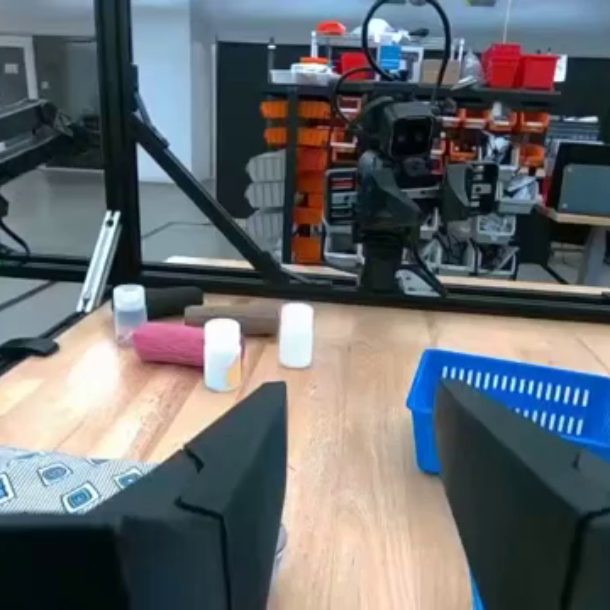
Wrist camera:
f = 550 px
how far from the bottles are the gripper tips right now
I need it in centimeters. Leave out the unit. 39.6
